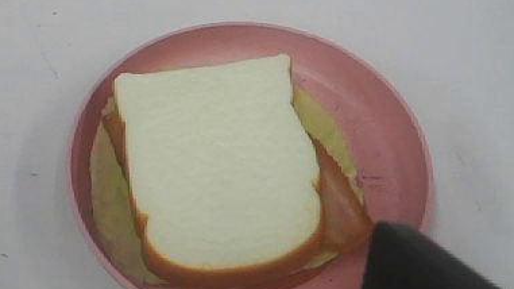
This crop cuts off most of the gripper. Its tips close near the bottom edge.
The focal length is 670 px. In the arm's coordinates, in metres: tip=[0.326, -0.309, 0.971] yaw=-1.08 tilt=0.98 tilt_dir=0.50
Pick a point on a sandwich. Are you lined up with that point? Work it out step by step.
Sandwich: at (217, 172)
Spot straight below the gripper: below the picture
Offset right in the picture ≈ 0.027 m
Offset up in the picture ≈ 0.125 m
Picture right, in the arm's axes = (cos(yaw), sin(yaw)) = (cos(-1.08), sin(-1.08)) = (0.471, -0.882)
Picture up, in the arm's axes = (-sin(yaw), cos(yaw)) = (0.882, 0.471)
Move = offset right · picture right + offset up · picture up = 0.027 · (0.471, -0.882) + 0.125 · (0.882, 0.471) = (0.123, 0.035) m
Goal = tip + move = (0.326, -0.309) + (0.123, 0.035) = (0.449, -0.274) m
Distance to move = √(0.123² + 0.035²) = 0.128 m
Lined up (within 0.02 m)? 0.128 ≥ 0.02, so no
